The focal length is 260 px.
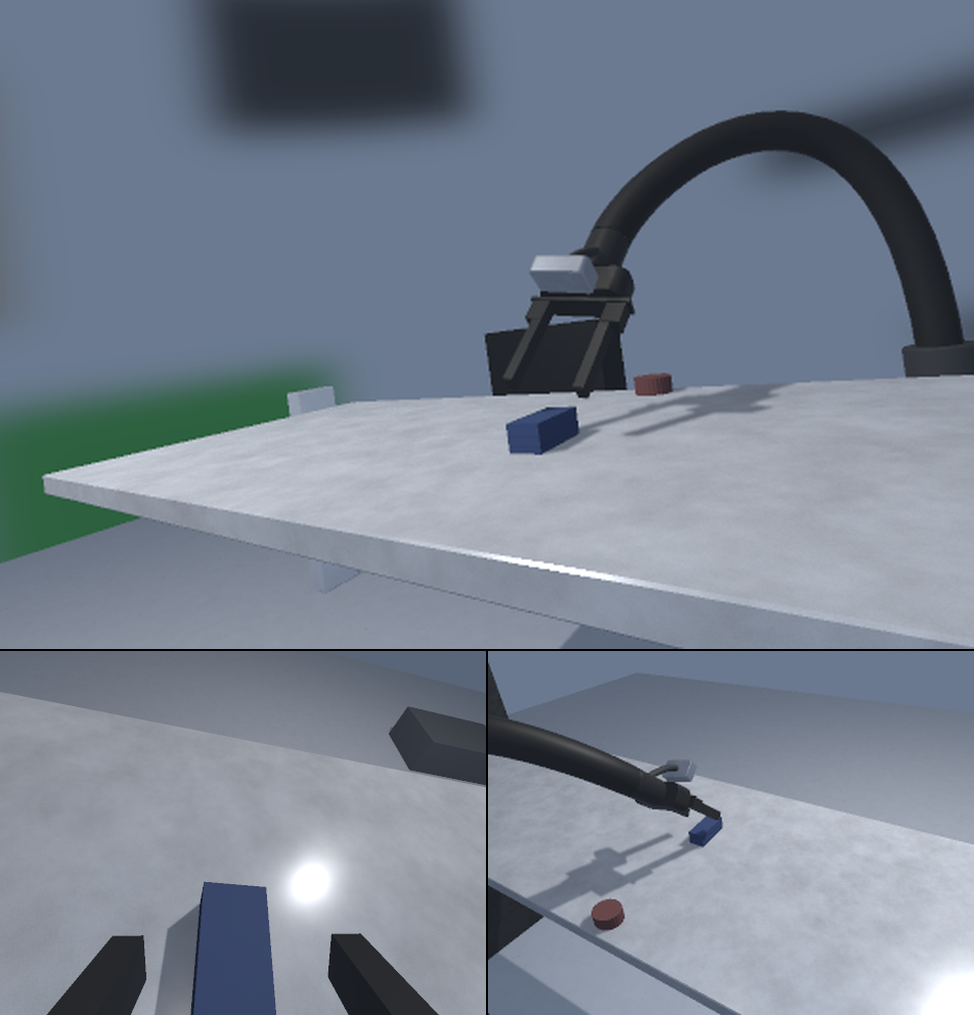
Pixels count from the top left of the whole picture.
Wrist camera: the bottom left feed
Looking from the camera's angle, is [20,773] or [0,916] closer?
[0,916]

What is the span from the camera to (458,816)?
0.31 metres

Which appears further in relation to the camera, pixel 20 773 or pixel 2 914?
pixel 20 773

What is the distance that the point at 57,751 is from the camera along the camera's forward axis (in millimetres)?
239

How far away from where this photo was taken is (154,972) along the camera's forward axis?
145 mm

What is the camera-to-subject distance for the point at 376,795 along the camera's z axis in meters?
0.30

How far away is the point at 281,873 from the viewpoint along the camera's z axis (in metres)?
0.21

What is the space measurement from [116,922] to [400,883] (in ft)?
0.73

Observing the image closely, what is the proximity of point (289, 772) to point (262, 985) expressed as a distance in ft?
0.73

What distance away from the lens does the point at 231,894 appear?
15.1cm

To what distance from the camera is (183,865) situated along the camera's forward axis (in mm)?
192

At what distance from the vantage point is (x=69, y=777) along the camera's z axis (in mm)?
222

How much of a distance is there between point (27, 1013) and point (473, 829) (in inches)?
16.21

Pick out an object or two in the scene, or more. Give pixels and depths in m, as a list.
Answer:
- block (233, 988): 0.121 m

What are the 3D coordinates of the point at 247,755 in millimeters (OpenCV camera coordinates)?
(5, -86, 296)

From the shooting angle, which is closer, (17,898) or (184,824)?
(17,898)

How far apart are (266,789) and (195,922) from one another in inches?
5.96

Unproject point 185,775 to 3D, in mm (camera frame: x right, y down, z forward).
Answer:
(-55, -55, 254)
